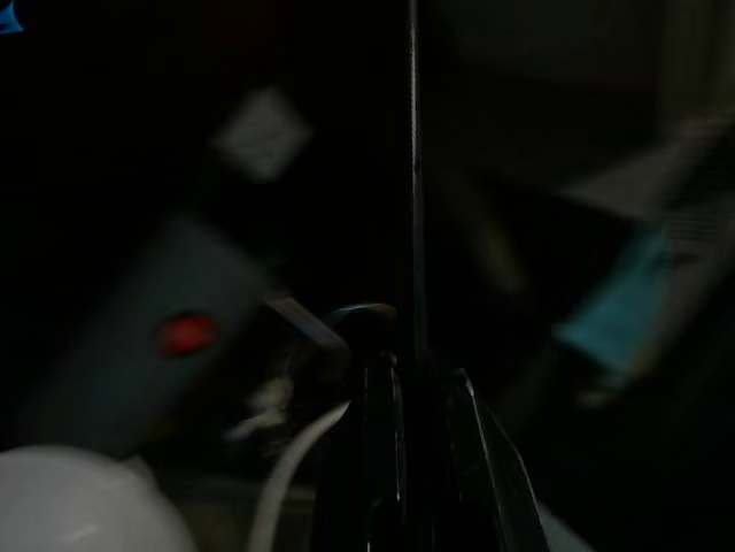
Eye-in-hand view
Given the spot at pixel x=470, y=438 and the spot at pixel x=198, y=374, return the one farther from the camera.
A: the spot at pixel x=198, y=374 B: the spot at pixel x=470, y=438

A

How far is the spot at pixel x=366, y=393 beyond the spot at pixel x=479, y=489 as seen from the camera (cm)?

2.2 centimeters.

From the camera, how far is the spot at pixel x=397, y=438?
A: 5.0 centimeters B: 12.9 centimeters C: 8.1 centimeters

C

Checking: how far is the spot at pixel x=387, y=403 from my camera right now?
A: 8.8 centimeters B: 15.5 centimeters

A

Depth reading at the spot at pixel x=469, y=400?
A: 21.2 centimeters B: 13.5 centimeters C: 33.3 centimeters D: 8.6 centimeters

D

